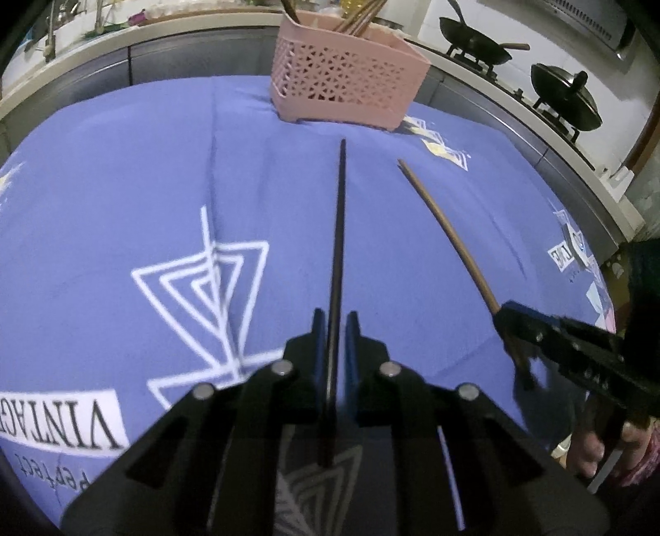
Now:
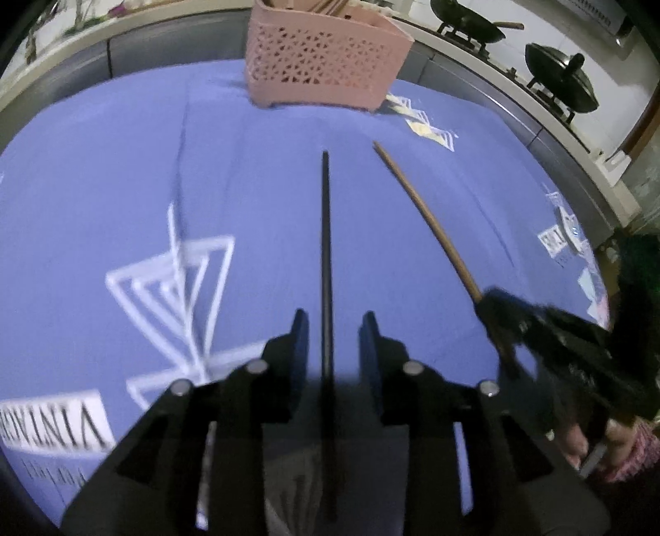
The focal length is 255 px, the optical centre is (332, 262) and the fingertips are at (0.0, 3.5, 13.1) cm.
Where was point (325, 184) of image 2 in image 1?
[341, 189]
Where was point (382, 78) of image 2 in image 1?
[401, 99]
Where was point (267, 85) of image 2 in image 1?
[294, 100]
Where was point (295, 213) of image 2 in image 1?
[325, 223]
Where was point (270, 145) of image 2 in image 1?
[299, 158]
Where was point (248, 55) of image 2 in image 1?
[275, 71]
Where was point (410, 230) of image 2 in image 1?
[433, 245]
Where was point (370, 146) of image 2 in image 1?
[393, 163]
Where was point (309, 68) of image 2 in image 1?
[334, 86]
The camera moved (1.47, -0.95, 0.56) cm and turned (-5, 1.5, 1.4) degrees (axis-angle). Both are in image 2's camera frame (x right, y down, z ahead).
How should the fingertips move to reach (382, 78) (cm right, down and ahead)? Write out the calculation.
Same point in image 1: (401, 99)
Lens distortion: too large to triangulate
Depth ≈ 21.5 cm
Right of the camera ≈ 5.3 cm
Down from the camera ≈ -19.6 cm
From the fingertips = (right, down, depth) - fingertips = (5.3, -19.6, 21.5) - (0.0, 3.5, 13.1) = (5.3, -23.1, 8.4) cm
Between the fingers? no
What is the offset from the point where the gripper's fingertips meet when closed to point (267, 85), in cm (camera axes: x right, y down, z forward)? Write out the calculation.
Same point in image 1: (294, 100)
Lens distortion: too large to triangulate
Depth ≈ 18.8 cm
Right of the camera ≈ -6.0 cm
Down from the camera ≈ -16.4 cm
From the fingertips = (right, down, depth) - fingertips = (-6.0, -16.4, 18.8) - (0.0, 3.5, 13.1) = (-6.0, -19.9, 5.7) cm
Between the fingers? no
